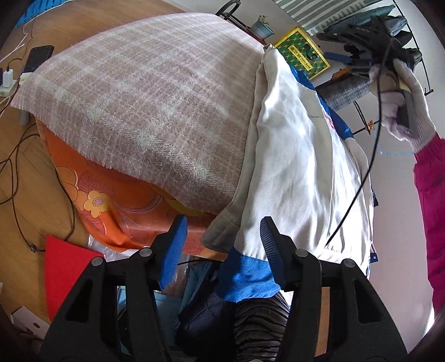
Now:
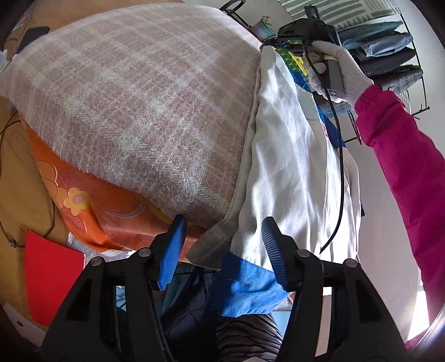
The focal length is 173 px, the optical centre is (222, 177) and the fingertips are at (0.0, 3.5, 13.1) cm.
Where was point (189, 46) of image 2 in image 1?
[190, 54]
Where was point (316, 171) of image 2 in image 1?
[321, 165]
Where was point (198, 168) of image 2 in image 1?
[205, 157]
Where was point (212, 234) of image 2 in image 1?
[222, 217]
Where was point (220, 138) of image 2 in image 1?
[224, 133]
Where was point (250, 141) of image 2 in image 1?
[252, 135]
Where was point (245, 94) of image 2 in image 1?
[245, 93]
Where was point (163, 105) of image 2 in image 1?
[172, 108]
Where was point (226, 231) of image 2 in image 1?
[234, 214]
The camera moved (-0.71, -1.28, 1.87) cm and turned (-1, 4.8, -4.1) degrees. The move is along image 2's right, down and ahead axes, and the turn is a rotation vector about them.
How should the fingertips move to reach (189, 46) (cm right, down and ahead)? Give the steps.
Match in image 1: (190, 54)
Lens distortion: too large to triangulate
Depth by eye ≈ 16.5 cm
Right of the camera ≈ -4.1 cm
Down from the camera ≈ -16.2 cm
From the fingertips = (right, down, depth) - fingertips = (-4.1, -16.2, 16.5) - (0.0, 3.5, 13.1) = (-4.1, -19.7, 3.4) cm
If I closed now, would that point be between the fingertips? no
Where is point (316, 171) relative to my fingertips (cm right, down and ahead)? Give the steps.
Match in image 1: (321, 165)
Lens distortion: too large to triangulate
Depth by eye ≈ 22.9 cm
Right of the camera ≈ 13.9 cm
Down from the camera ≈ -0.9 cm
From the fingertips = (right, down, depth) - fingertips = (13.9, -0.9, 22.9) - (0.0, 3.5, 13.1) = (13.9, -4.4, 9.8) cm
If I closed now, would that point be between the fingertips? no
